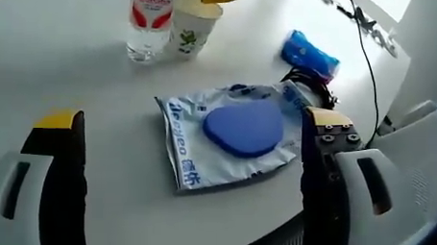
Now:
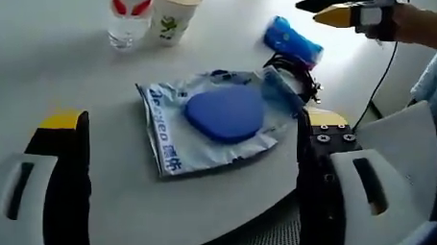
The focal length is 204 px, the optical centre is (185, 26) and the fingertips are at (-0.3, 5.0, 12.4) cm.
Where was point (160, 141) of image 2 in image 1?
[178, 155]
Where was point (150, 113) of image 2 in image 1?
[169, 127]
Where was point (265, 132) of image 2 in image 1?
[284, 146]
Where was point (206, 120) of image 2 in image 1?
[224, 134]
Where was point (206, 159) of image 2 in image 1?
[224, 173]
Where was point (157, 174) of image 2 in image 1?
[174, 188]
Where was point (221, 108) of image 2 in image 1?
[240, 122]
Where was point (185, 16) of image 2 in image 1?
[205, 30]
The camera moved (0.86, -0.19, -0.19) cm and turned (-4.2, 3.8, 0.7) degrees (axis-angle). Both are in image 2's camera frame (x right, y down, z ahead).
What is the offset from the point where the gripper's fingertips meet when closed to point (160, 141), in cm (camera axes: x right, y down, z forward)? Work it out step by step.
Same point in image 1: (178, 155)
Lens distortion: too large to triangulate
Estimated depth ≈ 17.3 cm
Right of the camera ≈ -2.5 cm
Down from the camera ≈ 11.1 cm
From the fingertips = (right, down, depth) − fingertips = (-2.5, 11.1, 17.3) − (-0.3, 5.0, 12.4) = (-2.2, 6.1, 4.9) cm
Between the fingers? no
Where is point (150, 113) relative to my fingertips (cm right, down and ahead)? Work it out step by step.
Same point in image 1: (169, 127)
Lens distortion: too large to triangulate
Estimated depth ≈ 19.0 cm
Right of the camera ≈ -3.6 cm
Down from the camera ≈ 8.8 cm
From the fingertips = (right, down, depth) − fingertips = (-3.6, 8.8, 19.0) − (-0.3, 5.0, 12.4) = (-3.3, 3.8, 6.6) cm
Between the fingers? no
